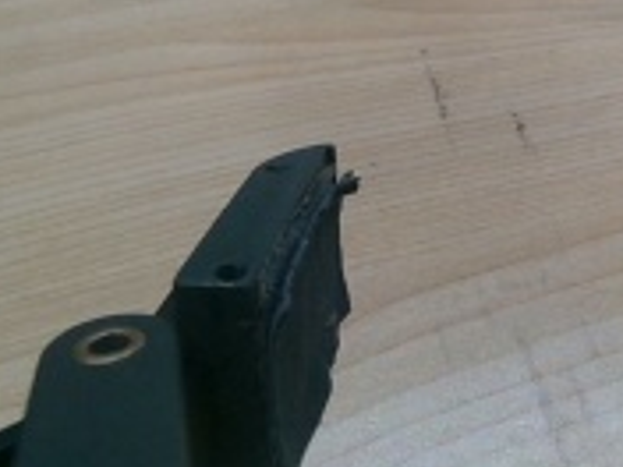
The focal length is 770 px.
Of the two, the spot at 281,359 and the spot at 405,150, which is closest to the camera?
The spot at 281,359.

Seen from the camera, which is farther off, the spot at 65,270 or the spot at 115,12?
The spot at 115,12.

how far apart the spot at 440,334 and the spot at 242,153
0.080 metres.

Who is nearer to the camera, the spot at 189,341 or the spot at 440,334?
The spot at 189,341.

What distance separates the spot at 242,153 from the camera?
0.229 metres.

Calculate the distance from the spot at 65,270 to the spot at 115,12.
0.096 metres.

Estimate how far the spot at 405,150 lies from the spot at 189,341 in the physical scene.
0.154 metres.

